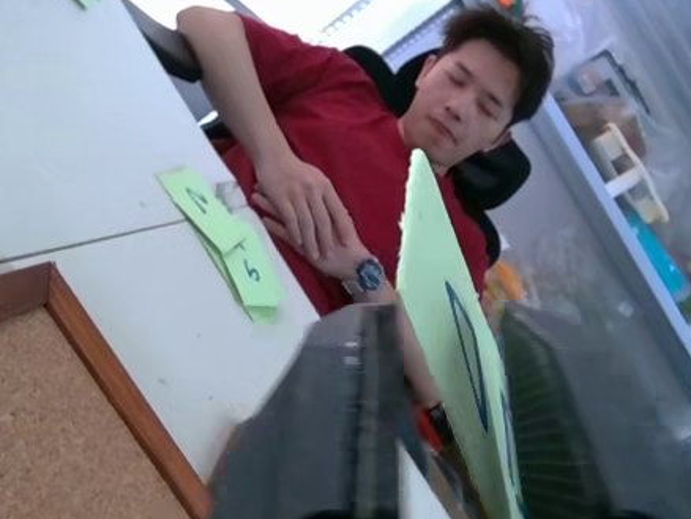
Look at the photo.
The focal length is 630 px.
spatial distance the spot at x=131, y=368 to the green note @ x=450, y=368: 0.252 m
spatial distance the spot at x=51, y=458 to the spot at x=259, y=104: 0.688 m
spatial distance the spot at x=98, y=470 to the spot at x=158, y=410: 0.061 m
